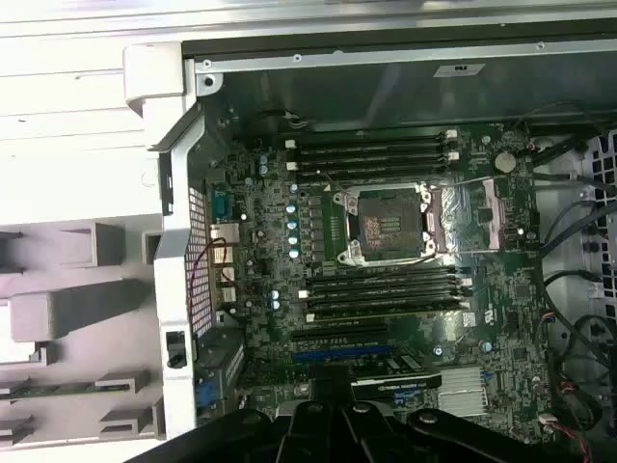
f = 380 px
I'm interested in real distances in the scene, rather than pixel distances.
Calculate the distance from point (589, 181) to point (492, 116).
~120mm

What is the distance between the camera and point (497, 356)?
Looks like 357mm.

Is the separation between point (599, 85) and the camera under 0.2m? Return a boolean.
False

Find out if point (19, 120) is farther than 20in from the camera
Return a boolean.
False

